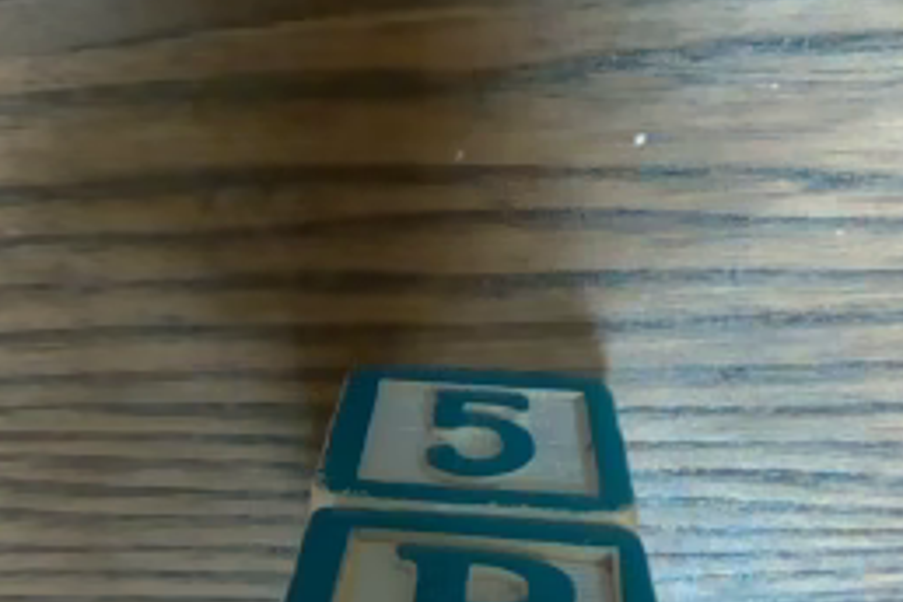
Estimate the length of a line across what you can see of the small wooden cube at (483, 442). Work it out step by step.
True size ≈ 2.9 cm
Opposite edges: (330, 434), (620, 450)
Size in pixels = sqrt((620 - 330)^2 + (450 - 434)^2) = 290 px
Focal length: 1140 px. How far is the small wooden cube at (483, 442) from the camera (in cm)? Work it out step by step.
Distance from the camera = focal length * true size / size in pixels = 1140 * 2.9 / 290 = 11.4 cm
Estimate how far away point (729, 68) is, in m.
0.12
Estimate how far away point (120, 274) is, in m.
0.13
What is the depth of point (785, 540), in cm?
13.6
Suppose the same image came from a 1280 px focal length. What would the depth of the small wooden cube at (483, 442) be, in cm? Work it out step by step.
Distance from the camera = focal length * true size / size in pixels = 1280 * 2.9 / 290 = 12.8 cm
